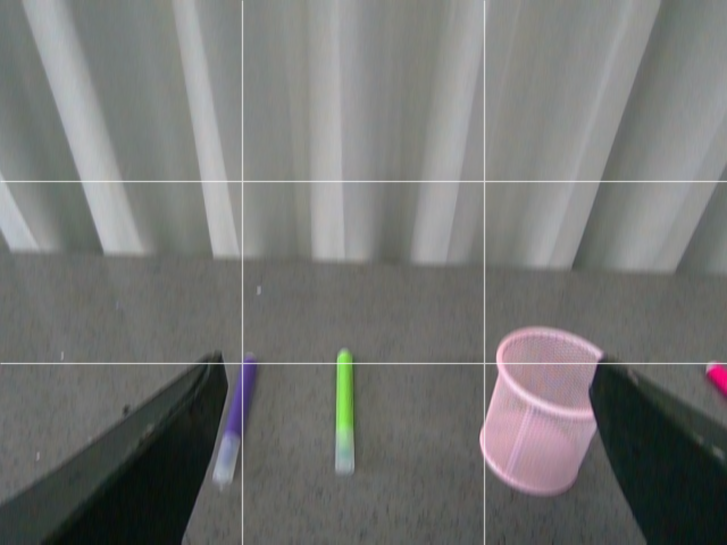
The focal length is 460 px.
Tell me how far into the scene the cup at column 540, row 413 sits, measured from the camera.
12.3 in
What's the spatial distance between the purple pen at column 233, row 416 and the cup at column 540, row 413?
10.1 in
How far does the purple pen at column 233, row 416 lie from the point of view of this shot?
15.8 in
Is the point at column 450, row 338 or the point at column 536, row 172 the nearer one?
the point at column 450, row 338
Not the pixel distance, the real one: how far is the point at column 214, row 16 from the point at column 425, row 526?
20.8 in
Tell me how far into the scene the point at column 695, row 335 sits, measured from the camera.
21.6 in
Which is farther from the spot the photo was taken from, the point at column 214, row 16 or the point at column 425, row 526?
the point at column 214, row 16
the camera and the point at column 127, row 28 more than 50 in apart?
no
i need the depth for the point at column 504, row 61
21.1 in
